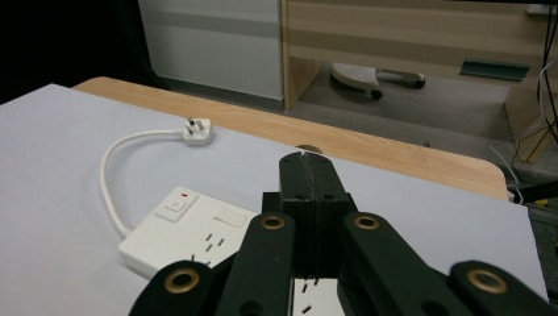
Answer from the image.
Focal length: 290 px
Query: How far apart, point to point, are the point at [120, 154] and the plug seen at [198, 132]?
Result: approx. 11.2 centimetres
Query: Relative to the camera, is the point at [209, 242] nearer than the plug seen at [198, 132]?
Result: yes
Query: Based on this photo, what's the distance between the point at [209, 242] and the strip seen at [191, 231]?
Result: approx. 2.3 centimetres
Query: What depth would a depth sensor at the camera report for the strip seen at [191, 231]?
Result: approx. 25.8 centimetres
Query: How far does the camera sit from the point at [120, 154]?
Result: approx. 39.0 centimetres
Query: Tell me how far into the scene the point at [446, 202] sits, measured from the camera.
Result: approx. 30.6 centimetres
Query: How far into the scene is the point at [66, 191], counting from the camera?
Result: approx. 33.8 centimetres
